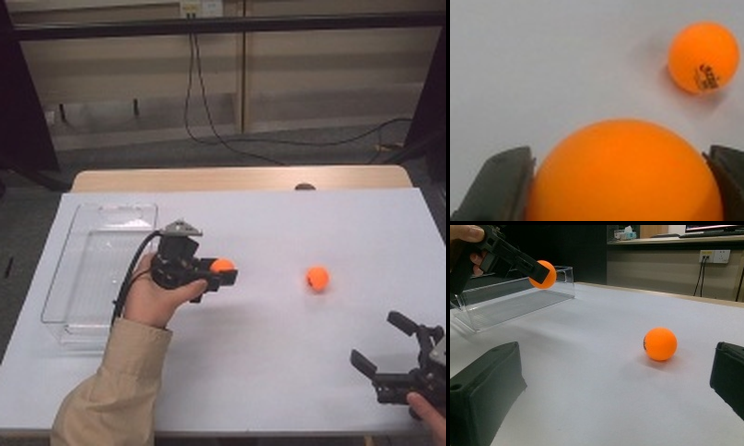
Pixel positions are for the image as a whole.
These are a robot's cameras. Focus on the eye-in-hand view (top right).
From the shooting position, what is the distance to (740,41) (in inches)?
12.95

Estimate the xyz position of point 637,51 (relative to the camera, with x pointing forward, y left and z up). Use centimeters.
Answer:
(28.6, -2.5, 3.5)

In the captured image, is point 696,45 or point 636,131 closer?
point 636,131

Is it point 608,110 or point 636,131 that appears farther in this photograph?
point 608,110

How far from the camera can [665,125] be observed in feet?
0.841

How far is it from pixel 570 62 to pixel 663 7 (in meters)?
0.096

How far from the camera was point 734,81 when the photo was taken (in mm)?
299

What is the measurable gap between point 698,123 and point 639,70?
0.152ft

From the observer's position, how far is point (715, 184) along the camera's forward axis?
0.083m

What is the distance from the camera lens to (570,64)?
0.261 meters

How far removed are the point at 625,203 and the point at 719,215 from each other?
22 millimetres

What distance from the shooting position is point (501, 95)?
231 mm

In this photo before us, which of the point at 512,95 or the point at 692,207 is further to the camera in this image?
the point at 512,95

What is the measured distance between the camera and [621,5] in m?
0.309

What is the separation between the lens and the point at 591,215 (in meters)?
0.069

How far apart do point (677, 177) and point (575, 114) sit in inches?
6.64

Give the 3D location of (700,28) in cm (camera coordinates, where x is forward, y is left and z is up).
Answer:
(25.7, -5.6, 4.4)

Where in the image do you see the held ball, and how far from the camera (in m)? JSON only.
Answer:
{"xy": [625, 215], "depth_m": 0.068}
